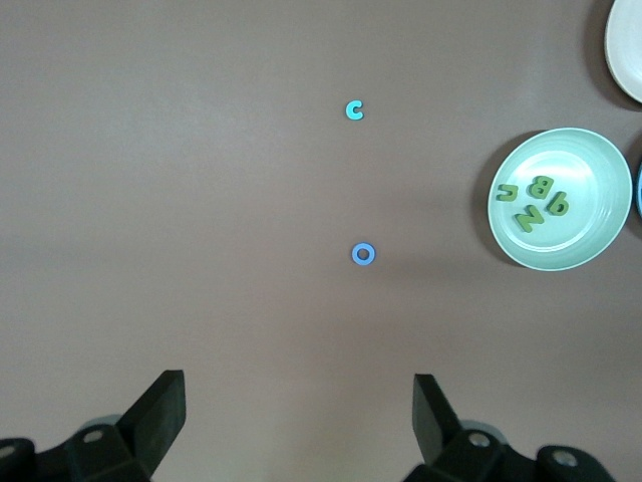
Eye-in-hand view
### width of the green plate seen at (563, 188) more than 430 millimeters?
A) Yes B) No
B

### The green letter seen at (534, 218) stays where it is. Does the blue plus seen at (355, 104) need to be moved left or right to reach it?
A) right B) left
A

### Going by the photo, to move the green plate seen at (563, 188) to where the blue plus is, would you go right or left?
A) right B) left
B

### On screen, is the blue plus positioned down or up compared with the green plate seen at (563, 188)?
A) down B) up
B

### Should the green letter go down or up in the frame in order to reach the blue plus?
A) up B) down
A

